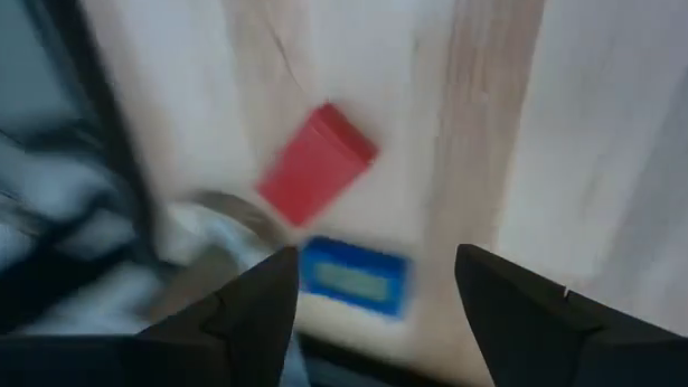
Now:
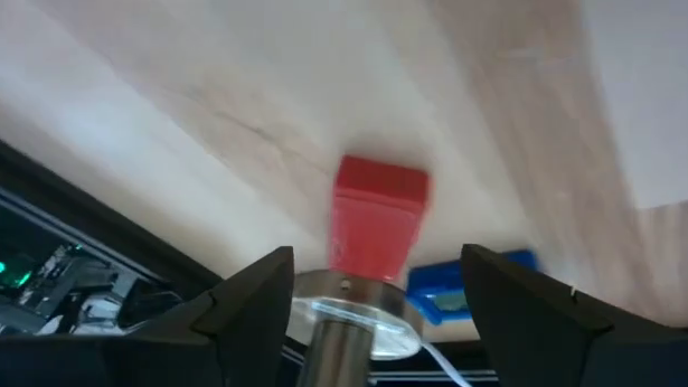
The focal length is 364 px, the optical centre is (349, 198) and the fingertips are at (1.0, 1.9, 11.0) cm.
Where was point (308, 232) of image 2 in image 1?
[252, 150]
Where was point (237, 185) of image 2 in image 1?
[227, 77]
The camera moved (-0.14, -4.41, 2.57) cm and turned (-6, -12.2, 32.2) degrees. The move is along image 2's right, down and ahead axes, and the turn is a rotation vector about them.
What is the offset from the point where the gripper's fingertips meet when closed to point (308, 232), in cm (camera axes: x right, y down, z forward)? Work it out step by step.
In image 1: (252, 150)
Lens distortion: small
Corrected for the turn = (252, 150) rotated by (6, 12.2, -32.2) degrees = (307, 152)
Disparity in y = 152 − 232 = -80 px
Pixels from centre = 152 − 198 = -46 px
Depth = (focal length × move down − pixels from centre × move ahead) ÷ disparity = (364 × (-4.41) − (-46) × 2.57) ÷ (-80) = (-1605.24 − (-118.22)) ÷ (-80) = -1487.02 ÷ (-80) = 18.6 cm
Right of the camera = (x − centre x) × depth ÷ focal length = (308 − 349) × 18.6 ÷ 364 = -2.1 cm
Down from the camera = (y − centre y) × depth ÷ focal length = (232 − 198) × 18.6 ÷ 364 = 1.7 cm
Offset = (right, down, depth) − fingertips = (-2.1, 1.7, 18.6) − (1.0, 1.9, 11.0) = (-3.1, -0.2, 7.6) cm
Is that point where the fingertips would close? no
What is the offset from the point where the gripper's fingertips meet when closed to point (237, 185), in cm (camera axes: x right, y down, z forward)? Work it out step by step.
In image 1: (227, 77)
Lens distortion: small
Corrected for the turn = (227, 77) rotated by (6, 12.2, -32.2) degrees = (249, 106)
Disparity in y = 106 − 185 = -79 px
Pixels from centre = 106 − 198 = -92 px
Depth = (focal length × move down − pixels from centre × move ahead) ÷ disparity = (364 × (-4.41) − (-92) × 2.57) ÷ (-79) = (-1605.24 − (-236.44)) ÷ (-79) = -1368.8 ÷ (-79) = 17.3 cm
Right of the camera = (x − centre x) × depth ÷ focal length = (237 − 349) × 17.3 ÷ 364 = -5.3 cm
Down from the camera = (y − centre y) × depth ÷ focal length = (185 − 198) × 17.3 ÷ 364 = -0.6 cm
Offset = (right, down, depth) − fingertips = (-5.3, -0.6, 17.3) − (1.0, 1.9, 11.0) = (-6.3, -2.5, 6.3) cm
Is that point where the fingertips would close? no
